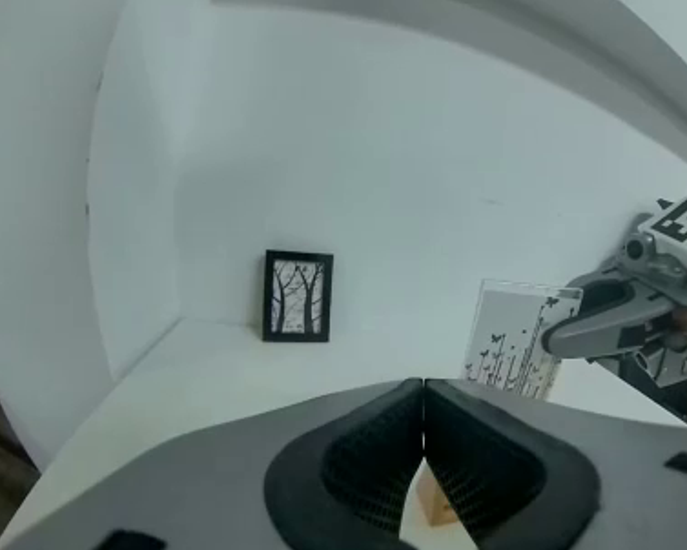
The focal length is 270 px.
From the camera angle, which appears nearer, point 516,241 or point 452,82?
point 452,82

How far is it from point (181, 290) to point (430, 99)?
56.1 cm

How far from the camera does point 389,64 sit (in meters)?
0.39

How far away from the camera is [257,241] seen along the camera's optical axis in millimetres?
479

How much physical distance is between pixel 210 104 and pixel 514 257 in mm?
641

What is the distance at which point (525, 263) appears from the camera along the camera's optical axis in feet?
1.64

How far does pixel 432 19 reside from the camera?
14.16 inches

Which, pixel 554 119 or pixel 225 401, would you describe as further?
pixel 554 119

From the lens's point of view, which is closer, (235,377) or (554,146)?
(235,377)

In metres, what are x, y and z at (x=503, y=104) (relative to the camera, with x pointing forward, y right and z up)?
(0.404, 0.292, 0.330)

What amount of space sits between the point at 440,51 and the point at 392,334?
54.6cm

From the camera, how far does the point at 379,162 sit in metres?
0.44

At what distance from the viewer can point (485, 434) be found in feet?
0.22

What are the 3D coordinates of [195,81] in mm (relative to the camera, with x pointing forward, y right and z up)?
(400, -269, 313)

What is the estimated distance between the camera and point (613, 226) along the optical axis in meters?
0.47

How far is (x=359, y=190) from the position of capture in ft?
1.50

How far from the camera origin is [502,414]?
0.07 metres

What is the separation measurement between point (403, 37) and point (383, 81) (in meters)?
0.10

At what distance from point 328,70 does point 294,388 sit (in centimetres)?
49.5

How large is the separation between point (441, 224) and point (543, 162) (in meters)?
0.27

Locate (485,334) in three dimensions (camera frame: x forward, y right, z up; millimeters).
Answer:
(174, 97, -44)
